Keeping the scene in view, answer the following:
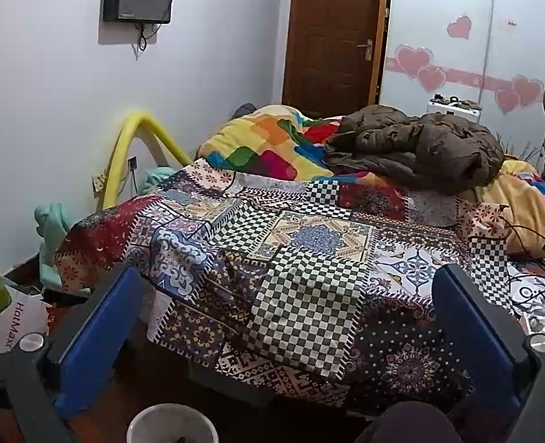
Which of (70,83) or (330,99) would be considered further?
(330,99)

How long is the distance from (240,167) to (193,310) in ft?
2.051

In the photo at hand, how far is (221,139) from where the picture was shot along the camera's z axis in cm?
125.5

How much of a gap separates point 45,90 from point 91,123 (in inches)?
11.57

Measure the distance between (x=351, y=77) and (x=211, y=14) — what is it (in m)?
1.544

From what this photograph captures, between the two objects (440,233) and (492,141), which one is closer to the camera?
(440,233)

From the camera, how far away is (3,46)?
2.715ft

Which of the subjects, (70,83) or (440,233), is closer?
(440,233)

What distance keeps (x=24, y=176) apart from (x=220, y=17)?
1.615 m

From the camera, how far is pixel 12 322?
0.819m

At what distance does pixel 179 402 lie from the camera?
0.883 meters

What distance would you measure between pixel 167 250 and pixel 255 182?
528mm

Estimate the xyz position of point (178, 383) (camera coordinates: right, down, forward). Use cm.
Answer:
(-27.1, 47.5, 94.2)

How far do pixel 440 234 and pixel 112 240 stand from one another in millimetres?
774

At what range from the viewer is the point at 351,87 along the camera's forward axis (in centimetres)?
304.9

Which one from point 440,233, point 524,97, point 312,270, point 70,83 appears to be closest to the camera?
point 312,270

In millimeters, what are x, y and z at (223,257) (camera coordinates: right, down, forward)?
(-98, 73, 720)

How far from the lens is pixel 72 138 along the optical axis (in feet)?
4.180

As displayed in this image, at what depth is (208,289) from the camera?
685mm

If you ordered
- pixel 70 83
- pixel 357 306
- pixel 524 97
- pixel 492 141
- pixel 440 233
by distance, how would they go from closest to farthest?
pixel 357 306
pixel 440 233
pixel 492 141
pixel 70 83
pixel 524 97

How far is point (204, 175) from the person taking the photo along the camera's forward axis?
1156 millimetres

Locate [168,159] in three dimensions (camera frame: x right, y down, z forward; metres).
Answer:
(-0.598, -0.342, 1.972)

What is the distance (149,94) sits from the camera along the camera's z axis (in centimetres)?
165.8
